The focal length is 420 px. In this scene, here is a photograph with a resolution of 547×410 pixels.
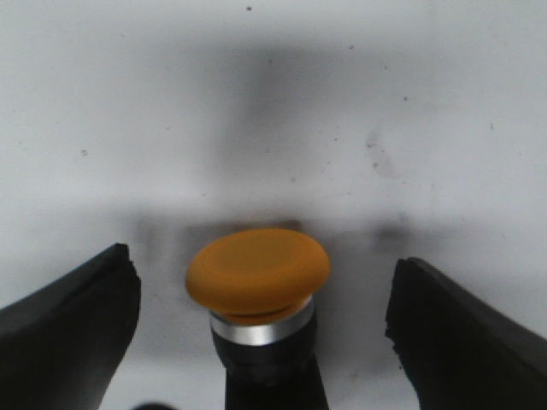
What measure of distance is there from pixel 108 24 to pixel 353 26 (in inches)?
2.76

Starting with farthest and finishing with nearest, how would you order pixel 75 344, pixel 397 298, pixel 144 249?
1. pixel 144 249
2. pixel 397 298
3. pixel 75 344

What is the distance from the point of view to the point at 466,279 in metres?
0.141

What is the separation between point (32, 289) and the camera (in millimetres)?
130

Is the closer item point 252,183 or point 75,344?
point 75,344

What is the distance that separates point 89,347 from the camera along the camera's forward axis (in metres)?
0.087

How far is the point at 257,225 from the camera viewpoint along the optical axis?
5.22 inches

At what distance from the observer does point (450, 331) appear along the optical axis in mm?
86

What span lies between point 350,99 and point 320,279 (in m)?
0.056

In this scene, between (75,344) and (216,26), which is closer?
(75,344)

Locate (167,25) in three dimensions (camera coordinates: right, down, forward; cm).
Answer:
(-3.1, -4.6, 12.1)

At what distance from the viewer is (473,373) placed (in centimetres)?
7.8

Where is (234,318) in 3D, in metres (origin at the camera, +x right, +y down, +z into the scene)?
(-0.009, 0.031, 0.099)

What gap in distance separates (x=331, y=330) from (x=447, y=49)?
97 millimetres

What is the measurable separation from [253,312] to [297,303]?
1.3 cm

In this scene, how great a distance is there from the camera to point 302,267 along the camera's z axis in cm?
10.3

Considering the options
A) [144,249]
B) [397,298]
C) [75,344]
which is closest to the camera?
[75,344]

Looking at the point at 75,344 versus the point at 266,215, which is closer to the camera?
the point at 75,344

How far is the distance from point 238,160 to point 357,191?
0.039m

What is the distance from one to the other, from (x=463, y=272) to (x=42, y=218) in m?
0.135

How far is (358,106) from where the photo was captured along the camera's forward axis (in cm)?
12.9

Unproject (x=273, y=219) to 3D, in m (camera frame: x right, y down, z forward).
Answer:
(0.000, 0.011, 0.133)

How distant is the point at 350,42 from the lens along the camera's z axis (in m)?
0.125
